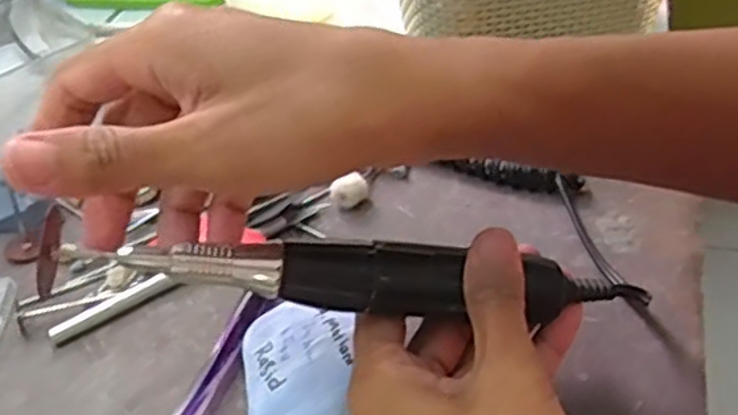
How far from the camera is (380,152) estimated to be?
236 mm

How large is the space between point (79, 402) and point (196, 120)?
16.4 centimetres

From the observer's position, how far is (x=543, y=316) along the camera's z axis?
11.75 inches

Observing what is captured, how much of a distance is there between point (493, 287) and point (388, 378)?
4.7 cm

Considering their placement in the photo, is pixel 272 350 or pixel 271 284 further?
pixel 272 350

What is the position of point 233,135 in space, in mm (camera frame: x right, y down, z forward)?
(-39, -21, 230)

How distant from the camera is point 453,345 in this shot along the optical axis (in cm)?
29.5

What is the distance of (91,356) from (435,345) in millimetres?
160

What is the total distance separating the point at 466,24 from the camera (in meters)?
0.433

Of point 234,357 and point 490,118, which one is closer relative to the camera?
point 490,118

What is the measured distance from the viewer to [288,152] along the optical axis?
23.1 centimetres

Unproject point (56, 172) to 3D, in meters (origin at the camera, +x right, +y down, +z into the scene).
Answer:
(-0.088, -0.010, 0.232)

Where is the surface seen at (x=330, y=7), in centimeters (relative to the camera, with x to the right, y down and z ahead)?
(-2.6, -14.2, 55.2)

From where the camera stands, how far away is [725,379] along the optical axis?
1.175 metres

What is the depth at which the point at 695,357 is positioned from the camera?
317mm

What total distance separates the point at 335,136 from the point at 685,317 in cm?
19.7

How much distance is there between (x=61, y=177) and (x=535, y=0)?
0.286 meters

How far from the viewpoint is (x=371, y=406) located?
26.2 cm

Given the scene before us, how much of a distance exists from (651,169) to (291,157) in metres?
0.144

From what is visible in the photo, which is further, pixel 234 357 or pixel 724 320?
pixel 724 320

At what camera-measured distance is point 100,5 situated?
600mm

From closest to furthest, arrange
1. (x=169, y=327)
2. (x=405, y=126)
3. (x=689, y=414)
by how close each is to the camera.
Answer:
(x=405, y=126)
(x=689, y=414)
(x=169, y=327)

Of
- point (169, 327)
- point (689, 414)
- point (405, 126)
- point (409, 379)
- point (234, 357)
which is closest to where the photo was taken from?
point (405, 126)
